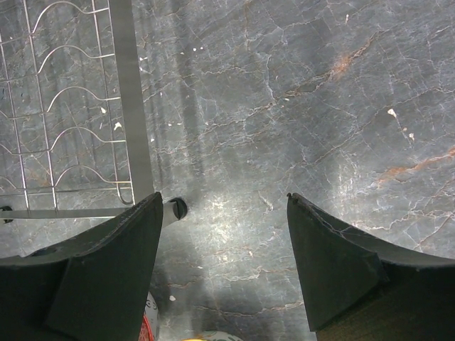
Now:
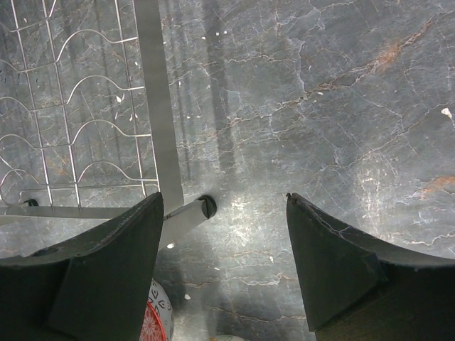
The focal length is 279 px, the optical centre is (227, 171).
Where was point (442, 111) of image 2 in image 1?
[388, 112]
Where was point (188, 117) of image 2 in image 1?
[170, 125]
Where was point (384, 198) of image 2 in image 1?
[347, 190]
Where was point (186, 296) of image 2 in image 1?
[171, 297]
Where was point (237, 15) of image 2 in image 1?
[212, 33]
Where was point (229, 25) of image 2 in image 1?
[205, 42]
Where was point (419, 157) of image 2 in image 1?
[373, 151]
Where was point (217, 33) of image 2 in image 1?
[194, 49]
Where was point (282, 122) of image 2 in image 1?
[255, 126]
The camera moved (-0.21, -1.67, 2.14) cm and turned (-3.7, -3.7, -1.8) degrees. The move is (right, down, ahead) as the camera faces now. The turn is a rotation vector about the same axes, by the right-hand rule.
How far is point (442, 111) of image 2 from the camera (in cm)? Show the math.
In image 1: (388, 112)
Lens distortion: small
With the camera's turn undone = (388, 112) rotated by (3.7, 3.7, 1.8) degrees = (418, 96)
Disparity in x = 418 − 442 = -24 px
Pixels from centre = 418 − 227 = 191 px
Depth = (focal length × move right − pixels from centre × move ahead) ÷ disparity = (279 × (-0.21) − 191 × 2.14) ÷ (-24) = (-58.59 − 408.74) ÷ (-24) = -467.33 ÷ (-24) = 19.5 cm
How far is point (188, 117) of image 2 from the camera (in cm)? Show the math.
In image 1: (170, 125)
Lens distortion: small
With the camera's turn undone = (170, 125) rotated by (3.7, 3.7, 1.8) degrees = (190, 105)
Disparity in y = 105 − 117 = -12 px
Pixels from centre = 105 − 171 = -66 px
Depth = (focal length × move down − pixels from centre × move ahead) ÷ disparity = (279 × (-1.67) − (-66) × 2.14) ÷ (-12) = (-465.93 − (-141.24)) ÷ (-12) = -324.69 ÷ (-12) = 27.1 cm
